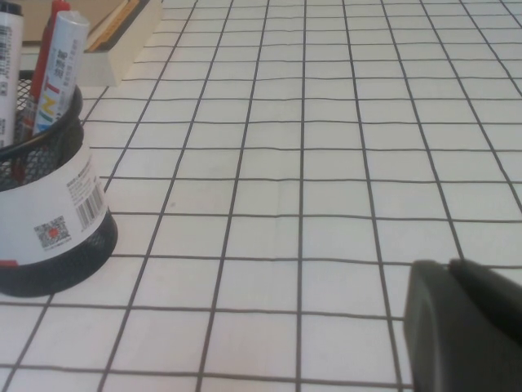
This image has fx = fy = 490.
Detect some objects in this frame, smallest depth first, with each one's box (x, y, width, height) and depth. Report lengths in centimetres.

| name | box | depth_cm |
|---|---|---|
| white marker pen | [33, 11, 56, 124] | 23.3 |
| black mesh pen holder | [0, 71, 117, 226] | 23.7 |
| red pen | [19, 0, 51, 141] | 25.4 |
| cardboard box | [20, 0, 142, 87] | 47.2 |

